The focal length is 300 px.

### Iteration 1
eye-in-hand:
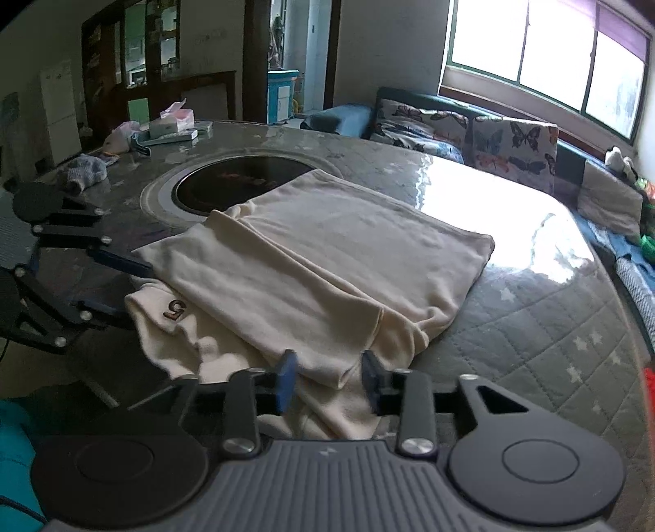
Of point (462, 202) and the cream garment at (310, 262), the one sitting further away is point (462, 202).
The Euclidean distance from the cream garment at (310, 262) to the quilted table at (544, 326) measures 9.6 inches.
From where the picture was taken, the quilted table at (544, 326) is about 9.9 inches away.

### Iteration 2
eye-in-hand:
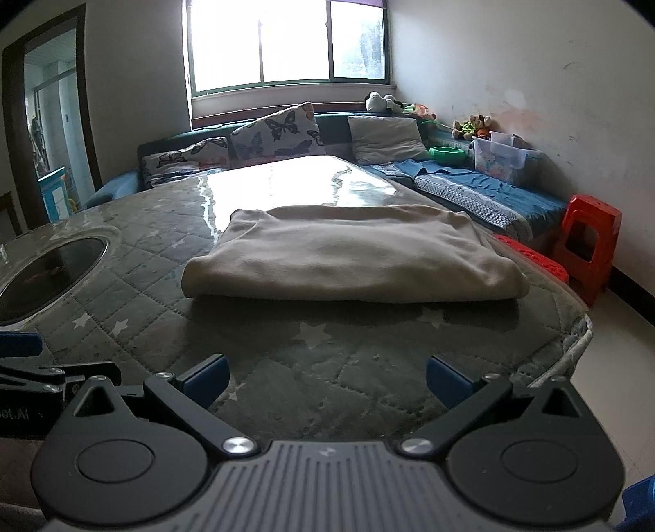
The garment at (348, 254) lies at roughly 9.2 inches from the camera.
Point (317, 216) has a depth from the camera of 12.3 inches.
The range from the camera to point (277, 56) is 87.2 inches.
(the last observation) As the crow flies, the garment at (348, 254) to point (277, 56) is 114.9 inches.
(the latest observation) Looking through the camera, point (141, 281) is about 10.3 inches away.
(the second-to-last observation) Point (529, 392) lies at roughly 7.7 inches from the camera.
